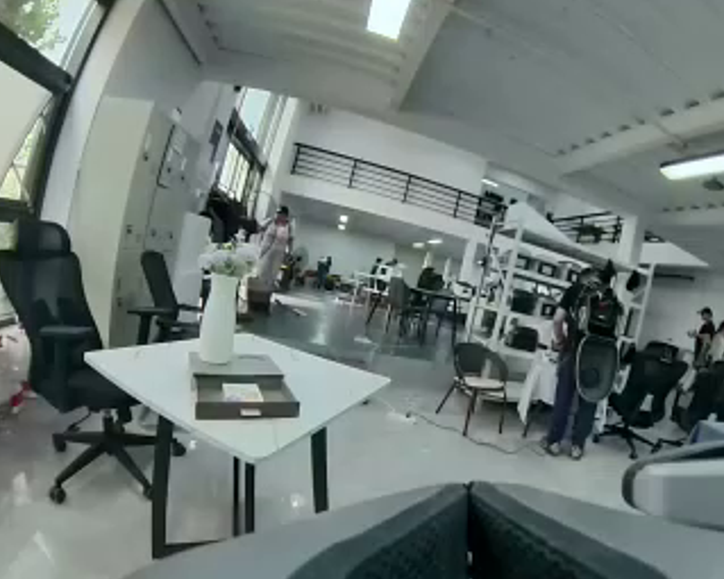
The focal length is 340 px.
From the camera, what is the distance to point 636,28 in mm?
1357

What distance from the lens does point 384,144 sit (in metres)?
5.215

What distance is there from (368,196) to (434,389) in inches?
127.66

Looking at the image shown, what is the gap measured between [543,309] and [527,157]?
1752 mm

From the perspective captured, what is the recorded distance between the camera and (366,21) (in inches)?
91.68

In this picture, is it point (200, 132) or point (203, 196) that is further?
point (203, 196)

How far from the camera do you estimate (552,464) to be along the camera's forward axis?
206.9 cm

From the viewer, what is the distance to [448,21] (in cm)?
200.1

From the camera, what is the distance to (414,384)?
133.95 inches

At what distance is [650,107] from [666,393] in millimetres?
2471

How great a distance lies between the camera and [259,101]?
595.1 centimetres

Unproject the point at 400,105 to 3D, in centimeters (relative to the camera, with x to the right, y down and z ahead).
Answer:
(30.3, -181.9, 323.4)

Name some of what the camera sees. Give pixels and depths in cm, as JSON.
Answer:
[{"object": "container", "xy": [246, 400], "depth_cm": 81.3}]

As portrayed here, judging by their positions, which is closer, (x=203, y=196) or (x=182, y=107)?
(x=182, y=107)

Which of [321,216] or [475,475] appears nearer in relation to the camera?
[475,475]

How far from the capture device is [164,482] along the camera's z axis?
1027mm

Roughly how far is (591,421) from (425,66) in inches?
126.59

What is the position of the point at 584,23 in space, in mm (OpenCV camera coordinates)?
(1213, -1701, 1539)
